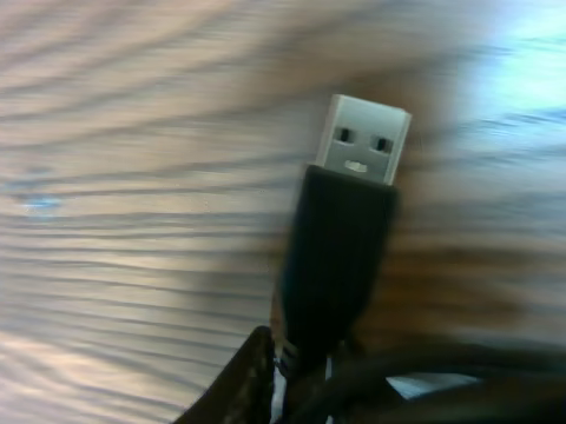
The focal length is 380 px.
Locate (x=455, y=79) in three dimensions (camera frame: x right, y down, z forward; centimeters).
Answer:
(3.7, -2.8, 7.9)

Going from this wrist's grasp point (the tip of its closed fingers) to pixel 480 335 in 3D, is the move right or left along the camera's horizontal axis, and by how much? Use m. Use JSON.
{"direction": "right", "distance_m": 0.042}

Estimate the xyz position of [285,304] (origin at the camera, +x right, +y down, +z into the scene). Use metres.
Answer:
(0.001, 0.022, 0.091)

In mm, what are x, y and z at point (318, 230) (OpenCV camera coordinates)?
(8, 4, 85)

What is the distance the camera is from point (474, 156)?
81 mm

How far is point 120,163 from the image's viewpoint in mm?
107

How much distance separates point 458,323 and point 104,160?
101 mm

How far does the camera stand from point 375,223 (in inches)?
3.22

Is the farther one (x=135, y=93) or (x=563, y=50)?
(x=135, y=93)

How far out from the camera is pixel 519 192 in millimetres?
79

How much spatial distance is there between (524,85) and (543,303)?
0.048 metres

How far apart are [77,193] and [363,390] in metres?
0.094

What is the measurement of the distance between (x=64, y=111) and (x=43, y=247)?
0.140 ft

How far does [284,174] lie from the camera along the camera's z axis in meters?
0.094

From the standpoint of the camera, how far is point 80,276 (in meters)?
0.119

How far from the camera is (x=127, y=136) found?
0.343 feet

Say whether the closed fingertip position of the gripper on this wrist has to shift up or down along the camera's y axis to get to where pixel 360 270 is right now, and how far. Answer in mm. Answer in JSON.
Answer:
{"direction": "up", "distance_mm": 21}

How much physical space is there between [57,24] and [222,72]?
49 mm

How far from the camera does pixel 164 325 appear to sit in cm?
11.4

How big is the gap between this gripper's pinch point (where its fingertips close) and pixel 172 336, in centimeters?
4.2

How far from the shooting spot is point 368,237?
0.271 feet

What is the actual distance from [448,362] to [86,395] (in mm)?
113

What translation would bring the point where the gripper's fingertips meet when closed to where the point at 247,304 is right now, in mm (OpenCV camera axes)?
(-15, -9, 9)

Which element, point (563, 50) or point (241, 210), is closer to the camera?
point (563, 50)

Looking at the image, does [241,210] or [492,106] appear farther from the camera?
[241,210]
